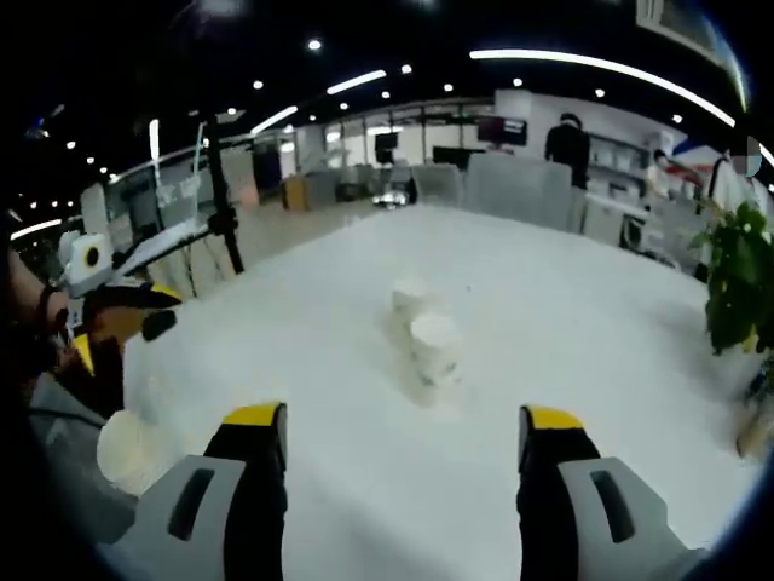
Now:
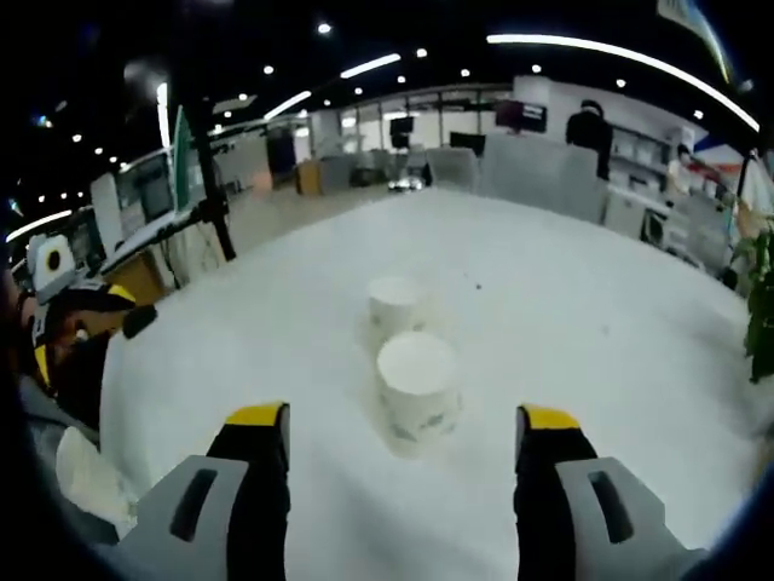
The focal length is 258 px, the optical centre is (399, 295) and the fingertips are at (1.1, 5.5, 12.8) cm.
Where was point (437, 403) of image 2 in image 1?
[452, 354]
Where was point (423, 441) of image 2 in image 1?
[442, 387]
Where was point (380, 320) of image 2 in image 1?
[401, 309]
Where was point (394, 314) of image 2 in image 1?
[412, 303]
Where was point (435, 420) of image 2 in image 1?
[451, 368]
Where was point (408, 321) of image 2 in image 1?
[422, 309]
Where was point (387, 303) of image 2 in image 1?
[407, 294]
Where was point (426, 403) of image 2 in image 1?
[445, 353]
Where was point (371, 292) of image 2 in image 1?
[394, 287]
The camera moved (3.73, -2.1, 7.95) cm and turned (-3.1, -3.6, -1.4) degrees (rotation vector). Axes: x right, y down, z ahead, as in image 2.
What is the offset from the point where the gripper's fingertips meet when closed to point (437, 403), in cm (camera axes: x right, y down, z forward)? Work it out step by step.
Match in image 1: (452, 354)
Lens distortion: too large to triangulate
Depth ≈ 14.0 cm
Right of the camera ≈ 2.2 cm
Down from the camera ≈ 6.3 cm
From the fingertips = (right, down, depth) - fingertips = (2.2, 6.3, 14.0) - (1.1, 5.5, 12.8) = (1.1, 0.8, 1.2) cm
Between the fingers? maybe
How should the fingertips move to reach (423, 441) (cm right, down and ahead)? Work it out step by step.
Match in image 1: (442, 387)
Lens distortion: too large to triangulate
Depth ≈ 16.3 cm
Right of the camera ≈ 1.8 cm
Down from the camera ≈ 10.5 cm
From the fingertips = (right, down, depth) - fingertips = (1.8, 10.5, 16.3) - (1.1, 5.5, 12.8) = (0.7, 5.0, 3.5) cm
Between the fingers? no
